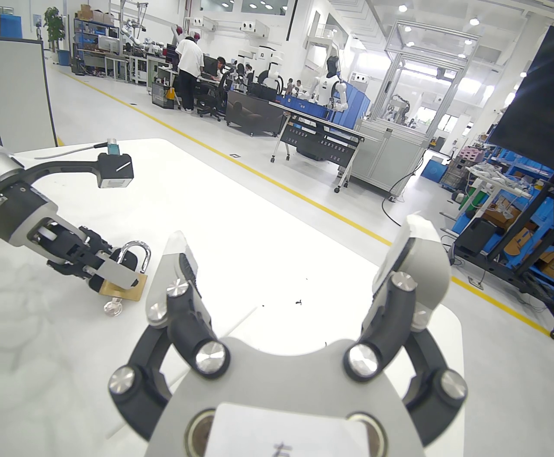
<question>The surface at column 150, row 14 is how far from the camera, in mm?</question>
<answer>The surface at column 150, row 14 sits about 4893 millimetres away.</answer>
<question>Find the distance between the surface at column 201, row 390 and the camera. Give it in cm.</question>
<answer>Maybe 5.0 centimetres.</answer>
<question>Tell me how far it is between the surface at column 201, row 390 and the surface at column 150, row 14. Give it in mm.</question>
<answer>Just about 8114 millimetres.</answer>
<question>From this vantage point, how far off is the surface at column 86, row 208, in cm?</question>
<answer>35.8 centimetres from the camera.</answer>
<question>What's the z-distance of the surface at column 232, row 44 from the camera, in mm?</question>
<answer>About 5547 millimetres.</answer>
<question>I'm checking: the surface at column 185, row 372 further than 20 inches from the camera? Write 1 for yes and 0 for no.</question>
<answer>0</answer>
